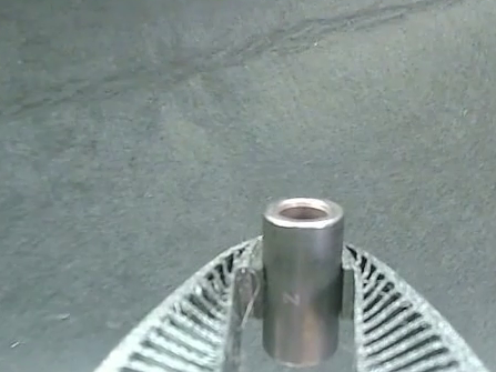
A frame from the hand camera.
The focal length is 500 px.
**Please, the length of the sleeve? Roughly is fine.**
It's about 4cm long.

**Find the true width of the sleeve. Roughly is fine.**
Best guess: 2cm.

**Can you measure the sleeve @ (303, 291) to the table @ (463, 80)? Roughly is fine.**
Close to 22cm.

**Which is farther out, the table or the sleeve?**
Farther: the table

